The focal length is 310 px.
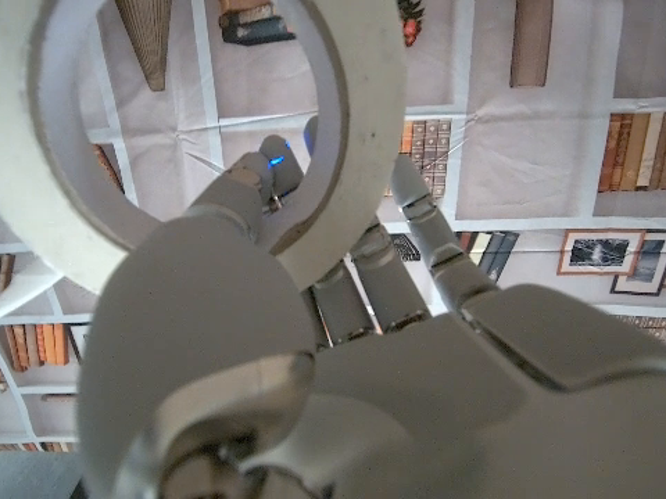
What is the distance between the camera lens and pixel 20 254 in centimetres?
47.8

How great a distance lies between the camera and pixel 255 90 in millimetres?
430

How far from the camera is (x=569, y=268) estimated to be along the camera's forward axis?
1.722ft

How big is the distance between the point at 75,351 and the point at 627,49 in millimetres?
989

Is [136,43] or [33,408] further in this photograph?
[33,408]

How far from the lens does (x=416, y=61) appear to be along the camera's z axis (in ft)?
1.452

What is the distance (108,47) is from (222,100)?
0.163 meters

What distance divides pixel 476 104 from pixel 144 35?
460 millimetres

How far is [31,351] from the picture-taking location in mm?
539

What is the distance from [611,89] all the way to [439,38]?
0.804 feet

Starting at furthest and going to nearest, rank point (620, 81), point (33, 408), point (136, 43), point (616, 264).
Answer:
point (33, 408) → point (616, 264) → point (620, 81) → point (136, 43)

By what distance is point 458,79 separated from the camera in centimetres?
45.1

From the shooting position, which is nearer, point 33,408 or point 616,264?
point 616,264

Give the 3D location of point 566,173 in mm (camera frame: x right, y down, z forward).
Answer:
(333, -98, 491)

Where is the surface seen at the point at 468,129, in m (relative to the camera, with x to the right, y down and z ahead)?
(0.187, -0.154, 0.467)

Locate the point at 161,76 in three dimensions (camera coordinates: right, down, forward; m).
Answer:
(-0.241, -0.221, 0.414)

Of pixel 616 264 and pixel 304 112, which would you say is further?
pixel 616 264

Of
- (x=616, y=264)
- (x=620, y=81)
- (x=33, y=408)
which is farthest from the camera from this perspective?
(x=33, y=408)

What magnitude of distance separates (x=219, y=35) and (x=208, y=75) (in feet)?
0.157

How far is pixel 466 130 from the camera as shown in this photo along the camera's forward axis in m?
0.467

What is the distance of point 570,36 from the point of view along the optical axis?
0.455 metres

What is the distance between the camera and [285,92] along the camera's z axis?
0.434 m

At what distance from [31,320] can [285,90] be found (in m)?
0.609
